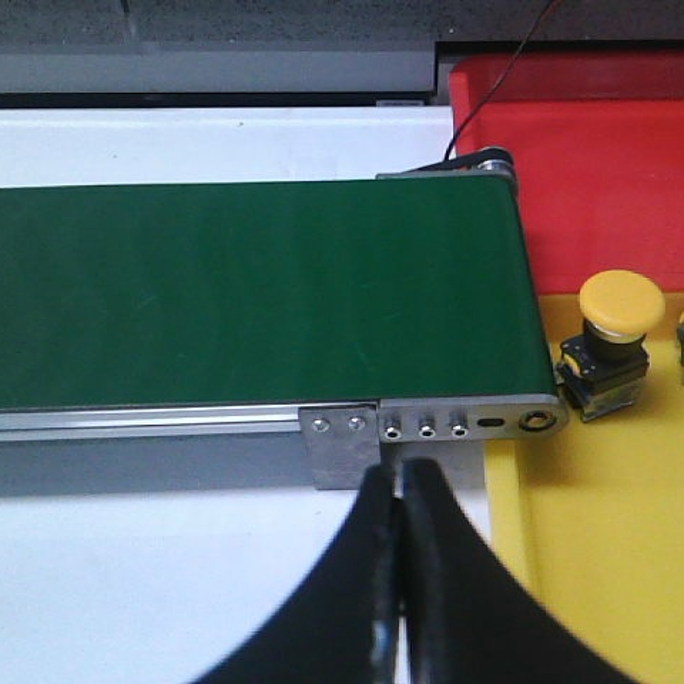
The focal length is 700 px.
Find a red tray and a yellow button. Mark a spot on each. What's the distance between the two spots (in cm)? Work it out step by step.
Red tray: at (661, 157), depth ≈ 51.1 cm
Yellow button: at (623, 302), depth ≈ 31.6 cm
Difference in the image plane ≈ 14.3 cm
Depth difference = 51.1 − 31.6 = 19.5 cm
Straight-line distance = √(difference in the image plane² + depth difference²) = √(14.3² + 19.5²) = 24.2 cm
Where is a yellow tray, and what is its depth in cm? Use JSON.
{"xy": [683, 526], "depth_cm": 32.6}
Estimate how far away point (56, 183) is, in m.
0.507
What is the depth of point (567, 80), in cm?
54.3
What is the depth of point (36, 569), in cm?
32.0
